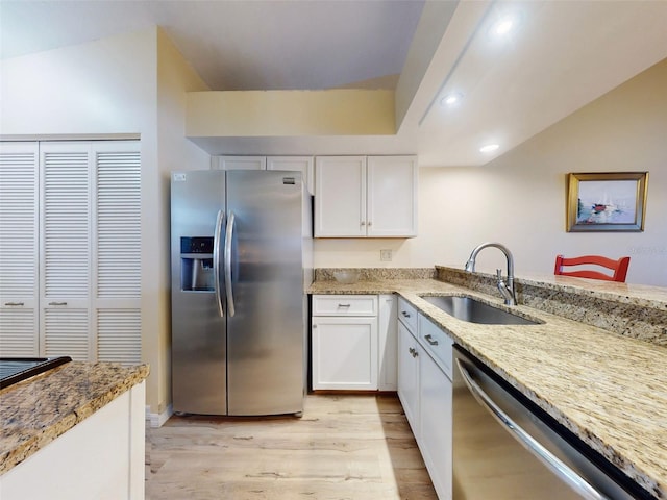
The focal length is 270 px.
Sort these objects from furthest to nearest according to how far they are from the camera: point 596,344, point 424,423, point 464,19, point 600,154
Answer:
point 600,154 → point 424,423 → point 464,19 → point 596,344

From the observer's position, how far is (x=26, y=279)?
1.86 meters

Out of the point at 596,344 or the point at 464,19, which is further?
the point at 464,19

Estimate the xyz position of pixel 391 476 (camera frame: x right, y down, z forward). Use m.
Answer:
(0.30, 1.19, 1.40)

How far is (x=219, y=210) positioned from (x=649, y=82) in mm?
4529

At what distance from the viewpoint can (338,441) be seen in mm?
1656

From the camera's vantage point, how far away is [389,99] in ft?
6.75

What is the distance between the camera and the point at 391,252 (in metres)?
2.83

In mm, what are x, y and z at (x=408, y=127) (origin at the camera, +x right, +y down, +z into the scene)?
(544, -895, 1960)

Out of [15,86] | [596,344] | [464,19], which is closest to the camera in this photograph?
[596,344]

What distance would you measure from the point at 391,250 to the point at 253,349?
1.66 m

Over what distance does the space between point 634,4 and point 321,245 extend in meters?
2.37

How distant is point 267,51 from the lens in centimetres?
207

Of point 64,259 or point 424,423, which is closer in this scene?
point 424,423

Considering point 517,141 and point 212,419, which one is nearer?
point 212,419

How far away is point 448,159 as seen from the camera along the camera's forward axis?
8.79 ft

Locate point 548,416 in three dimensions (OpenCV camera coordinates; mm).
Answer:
(506, 391, 631)

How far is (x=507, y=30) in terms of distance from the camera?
43.1 inches

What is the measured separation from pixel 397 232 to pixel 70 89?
2671 mm

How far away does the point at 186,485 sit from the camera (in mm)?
1356

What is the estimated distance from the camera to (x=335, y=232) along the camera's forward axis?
254cm

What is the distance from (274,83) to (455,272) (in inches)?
94.7

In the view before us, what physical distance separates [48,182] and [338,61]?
91.5 inches
